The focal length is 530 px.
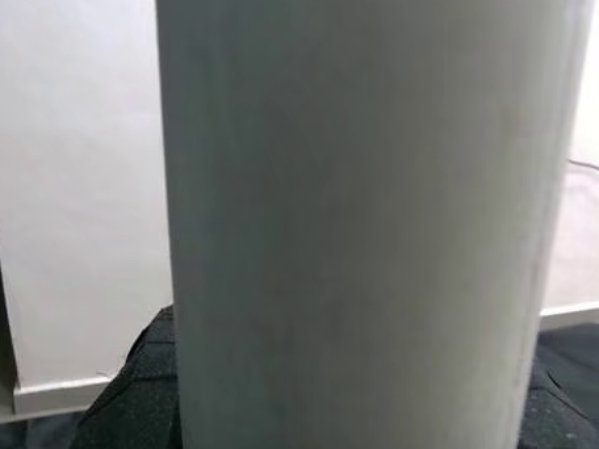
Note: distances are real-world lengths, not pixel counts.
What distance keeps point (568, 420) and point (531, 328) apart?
0.017m

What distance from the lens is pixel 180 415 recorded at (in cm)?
6.3

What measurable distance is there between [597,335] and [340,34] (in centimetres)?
45.8

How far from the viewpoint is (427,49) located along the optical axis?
0.051 metres

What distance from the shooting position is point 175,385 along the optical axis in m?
0.068

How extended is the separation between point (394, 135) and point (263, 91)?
13mm

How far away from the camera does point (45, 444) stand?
0.288 metres

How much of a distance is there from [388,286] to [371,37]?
0.078 ft

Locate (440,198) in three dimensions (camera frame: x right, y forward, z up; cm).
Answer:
(1.4, 5.3, 0.2)

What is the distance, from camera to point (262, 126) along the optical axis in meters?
0.053

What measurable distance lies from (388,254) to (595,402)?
0.360 metres

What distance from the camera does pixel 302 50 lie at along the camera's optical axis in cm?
5.1

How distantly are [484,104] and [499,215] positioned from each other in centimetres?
1.1

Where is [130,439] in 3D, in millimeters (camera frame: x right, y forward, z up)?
(-20, 60, -25)

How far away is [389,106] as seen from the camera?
0.051 m

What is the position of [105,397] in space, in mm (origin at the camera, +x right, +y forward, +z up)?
(-25, 67, -23)

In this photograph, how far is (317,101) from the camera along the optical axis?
51 millimetres

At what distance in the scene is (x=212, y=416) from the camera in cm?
5.6
